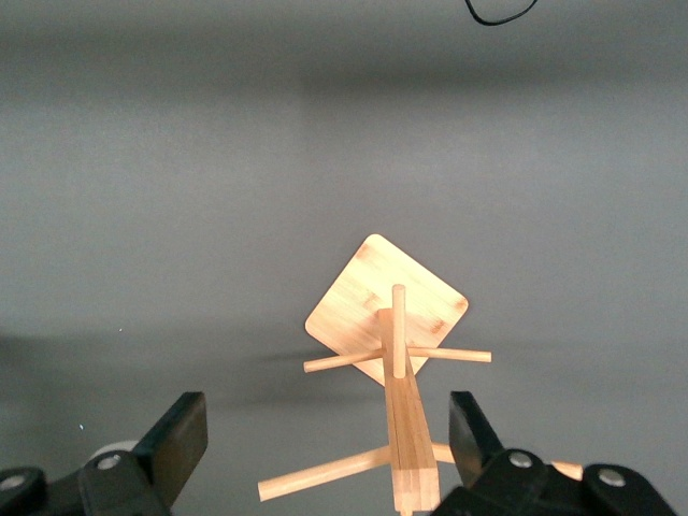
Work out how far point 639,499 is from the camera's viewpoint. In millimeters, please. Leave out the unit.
89
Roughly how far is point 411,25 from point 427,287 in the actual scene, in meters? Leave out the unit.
0.330
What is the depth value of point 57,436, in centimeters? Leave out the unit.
60.5
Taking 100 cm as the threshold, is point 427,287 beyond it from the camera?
No.
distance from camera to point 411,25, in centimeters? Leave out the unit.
51.4
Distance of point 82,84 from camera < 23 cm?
No.
